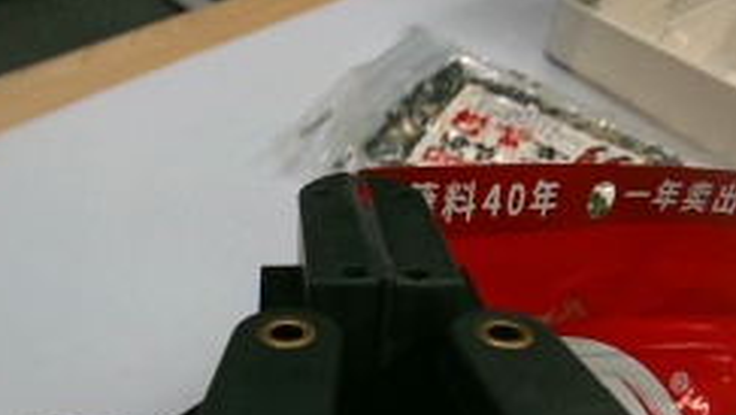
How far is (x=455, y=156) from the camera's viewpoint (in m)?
0.390

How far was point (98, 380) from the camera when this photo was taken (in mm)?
264

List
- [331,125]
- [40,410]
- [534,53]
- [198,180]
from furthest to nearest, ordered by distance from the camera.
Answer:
[534,53] > [331,125] > [198,180] > [40,410]

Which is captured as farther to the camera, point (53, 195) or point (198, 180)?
point (198, 180)

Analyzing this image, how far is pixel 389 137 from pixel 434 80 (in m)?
0.073

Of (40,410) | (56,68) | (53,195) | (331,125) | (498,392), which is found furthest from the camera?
(56,68)

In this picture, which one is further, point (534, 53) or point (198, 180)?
point (534, 53)

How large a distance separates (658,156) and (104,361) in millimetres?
350

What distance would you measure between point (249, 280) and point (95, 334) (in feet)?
0.251

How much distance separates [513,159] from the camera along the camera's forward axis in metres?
0.395

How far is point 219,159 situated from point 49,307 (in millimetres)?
132

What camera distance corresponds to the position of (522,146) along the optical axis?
0.407m

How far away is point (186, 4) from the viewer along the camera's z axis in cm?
172.2

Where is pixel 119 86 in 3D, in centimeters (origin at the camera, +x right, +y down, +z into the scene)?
(-15.9, -7.7, 41.4)

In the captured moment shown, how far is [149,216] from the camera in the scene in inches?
13.24

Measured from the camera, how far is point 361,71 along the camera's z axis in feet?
1.489

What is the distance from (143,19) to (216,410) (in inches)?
71.42

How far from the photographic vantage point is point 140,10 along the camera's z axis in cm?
173.5

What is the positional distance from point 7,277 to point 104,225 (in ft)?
0.174

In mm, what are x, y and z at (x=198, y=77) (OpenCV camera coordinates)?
(-112, -85, 433)

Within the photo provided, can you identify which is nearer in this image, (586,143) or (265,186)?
(265,186)

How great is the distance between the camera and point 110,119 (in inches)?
15.22

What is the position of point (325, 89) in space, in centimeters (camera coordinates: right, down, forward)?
(-2.9, -7.8, 44.5)
